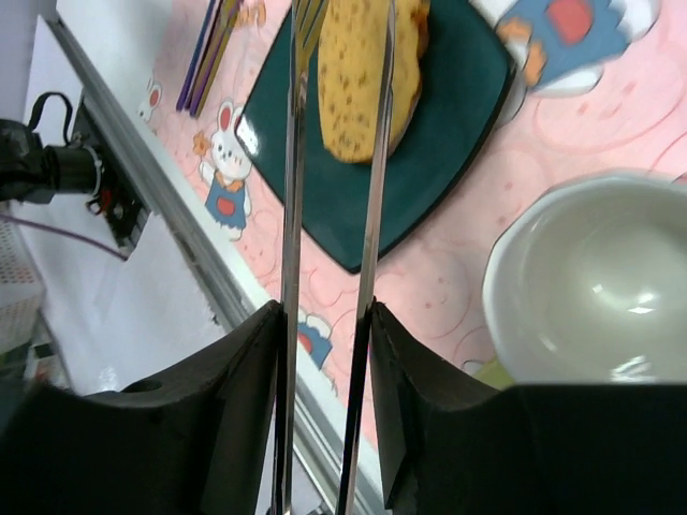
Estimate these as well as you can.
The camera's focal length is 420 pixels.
### Roughly how much farther back than the surface at (517, 134) is the surface at (6, 150), in centimetres?
approx. 22.0 cm

### the surface at (306, 223) further than 16 cm from cam
yes

### Out of the surface at (551, 321) and the surface at (392, 146), which one is the farther away?
the surface at (392, 146)

